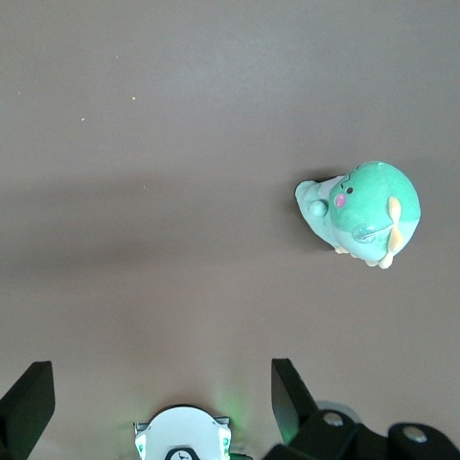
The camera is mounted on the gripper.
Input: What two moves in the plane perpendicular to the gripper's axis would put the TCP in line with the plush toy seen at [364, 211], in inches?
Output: 8.7 in right; 2.0 in up.
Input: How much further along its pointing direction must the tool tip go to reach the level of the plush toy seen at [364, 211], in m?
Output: 0.274 m.
